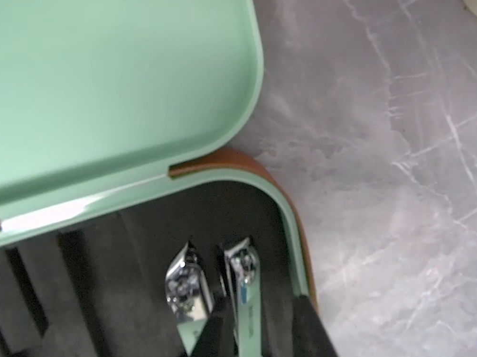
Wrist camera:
Camera frame question: should the TCP go up or down to point at the mint green case at (6, 28)?
Answer: Up
Identify whether the mint green case at (6, 28) is left or right of the gripper in the image.
Answer: Left
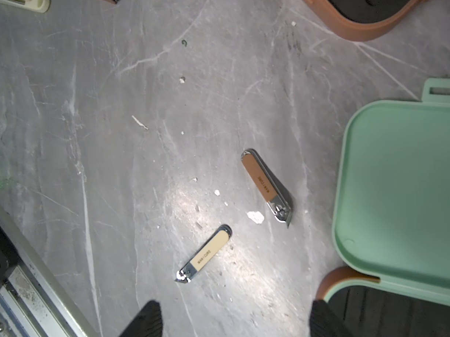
Camera frame question: should the TCP go up or down to point at the open brown case at (357, 31)?
Answer: Up
Identify whether the cream clipper at (205, 252) is left or right of the gripper in the image.
Answer: Left
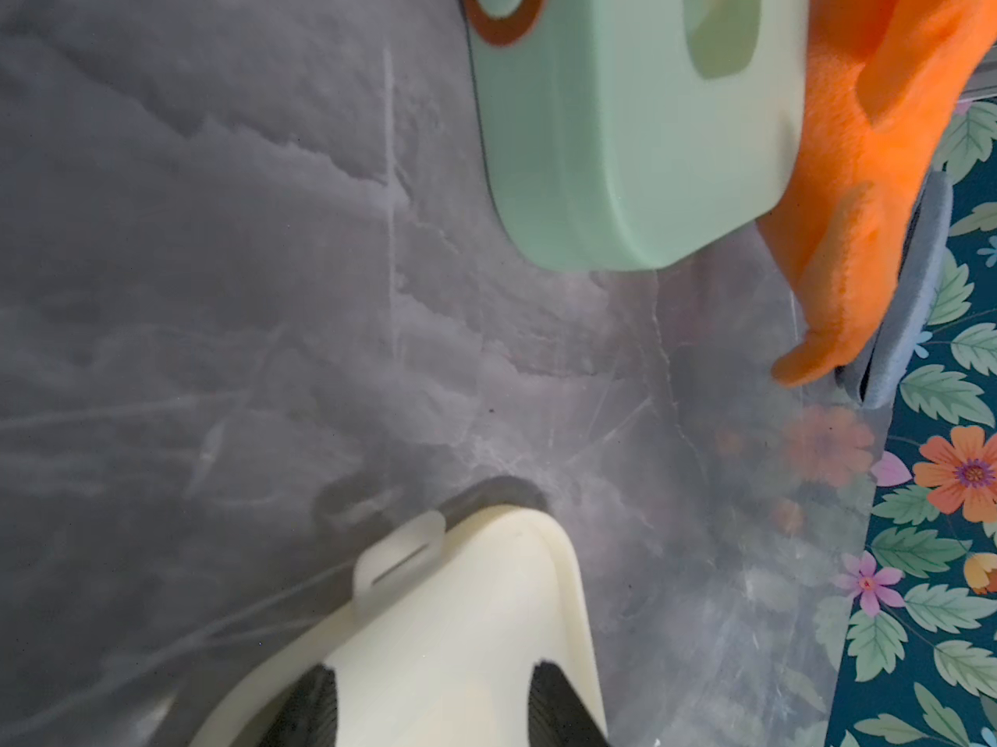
Camera frame question: should the TCP go up or down to point at the closed mint green case at (632, 100)?
Answer: Up
Identify whether the closed mint green case at (632, 100) is left or right of the gripper in the image.
Answer: Right
